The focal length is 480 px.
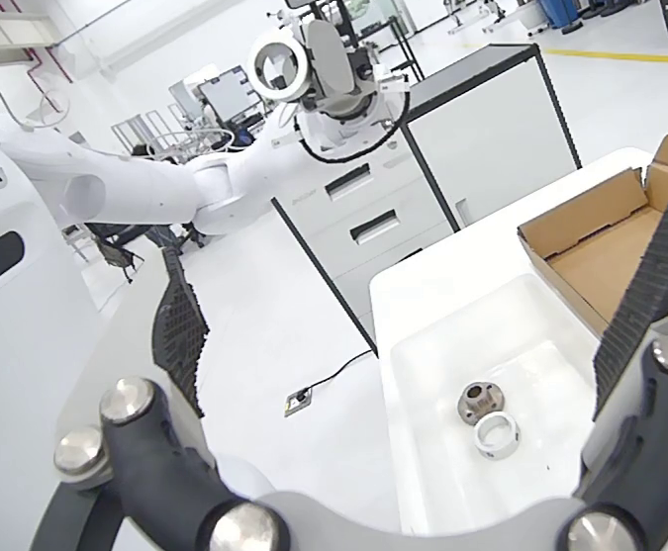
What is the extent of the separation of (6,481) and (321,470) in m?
1.485

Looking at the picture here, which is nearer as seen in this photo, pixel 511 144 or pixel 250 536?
pixel 250 536

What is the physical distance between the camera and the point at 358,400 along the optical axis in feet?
6.335

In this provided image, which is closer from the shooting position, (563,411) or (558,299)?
(563,411)

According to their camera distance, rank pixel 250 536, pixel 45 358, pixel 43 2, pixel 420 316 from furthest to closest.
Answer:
pixel 43 2, pixel 420 316, pixel 45 358, pixel 250 536

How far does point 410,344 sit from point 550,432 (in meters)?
0.290

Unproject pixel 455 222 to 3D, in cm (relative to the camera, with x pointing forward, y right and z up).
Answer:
(122.7, 30.5, 13.6)

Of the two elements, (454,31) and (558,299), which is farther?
(454,31)

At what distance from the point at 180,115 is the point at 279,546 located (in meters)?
6.985

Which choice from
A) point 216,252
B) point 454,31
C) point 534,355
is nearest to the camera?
point 534,355

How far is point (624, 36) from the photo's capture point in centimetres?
361.3

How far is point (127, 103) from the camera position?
6.842 metres

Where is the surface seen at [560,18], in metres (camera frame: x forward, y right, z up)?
(4.482, 2.342, 2.747)

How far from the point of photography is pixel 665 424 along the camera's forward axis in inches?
2.40

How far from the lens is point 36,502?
38.1cm

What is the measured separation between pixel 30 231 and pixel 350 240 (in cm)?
88.7

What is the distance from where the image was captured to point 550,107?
3.477ft

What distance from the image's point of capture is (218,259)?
4734 mm

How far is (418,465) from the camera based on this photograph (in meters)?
0.534

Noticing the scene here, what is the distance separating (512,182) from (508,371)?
727 mm

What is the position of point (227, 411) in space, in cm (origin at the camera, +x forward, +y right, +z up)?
(249.7, -50.7, -64.0)

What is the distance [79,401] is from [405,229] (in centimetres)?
117.9

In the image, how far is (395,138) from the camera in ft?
3.638
